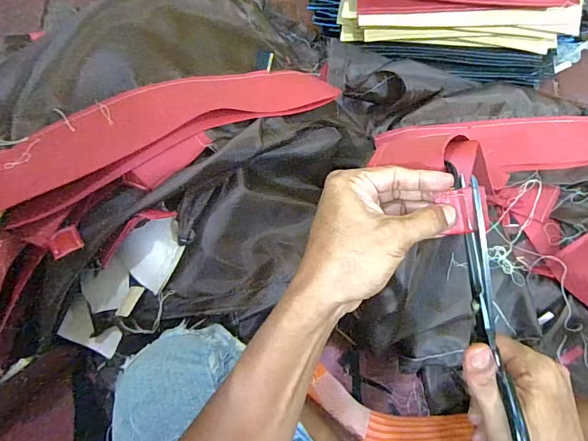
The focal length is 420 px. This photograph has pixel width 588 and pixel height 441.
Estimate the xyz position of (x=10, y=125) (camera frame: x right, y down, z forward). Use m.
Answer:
(-0.268, -0.092, 0.428)

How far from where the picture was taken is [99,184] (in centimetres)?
41.6

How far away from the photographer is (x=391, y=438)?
47.7cm

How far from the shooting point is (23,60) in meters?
0.506

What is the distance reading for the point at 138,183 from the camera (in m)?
0.426

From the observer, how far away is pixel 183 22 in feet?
1.874

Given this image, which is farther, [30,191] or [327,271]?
[30,191]

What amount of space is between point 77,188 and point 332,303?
0.911 ft

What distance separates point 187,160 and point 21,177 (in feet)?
0.453

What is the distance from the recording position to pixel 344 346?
0.566 metres

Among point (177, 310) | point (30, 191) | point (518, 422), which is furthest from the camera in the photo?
point (177, 310)

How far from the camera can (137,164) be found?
0.418 metres

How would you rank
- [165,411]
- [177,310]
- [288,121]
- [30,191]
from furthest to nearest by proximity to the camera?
[288,121] > [177,310] > [30,191] > [165,411]

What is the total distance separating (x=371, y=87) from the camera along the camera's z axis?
23.06 inches

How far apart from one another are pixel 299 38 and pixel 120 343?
546 millimetres

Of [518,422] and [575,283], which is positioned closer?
[518,422]

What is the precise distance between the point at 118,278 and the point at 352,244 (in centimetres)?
29.8

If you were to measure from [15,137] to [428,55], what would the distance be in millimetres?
543

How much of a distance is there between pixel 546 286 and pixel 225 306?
16.29 inches

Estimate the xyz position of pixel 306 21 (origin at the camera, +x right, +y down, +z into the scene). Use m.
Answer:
(0.026, -0.368, 0.766)

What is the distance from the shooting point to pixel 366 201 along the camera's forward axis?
0.282 metres

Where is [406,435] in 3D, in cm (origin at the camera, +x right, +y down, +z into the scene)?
(12.7, 24.0, 47.6)

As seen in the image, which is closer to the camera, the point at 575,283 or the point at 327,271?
the point at 327,271
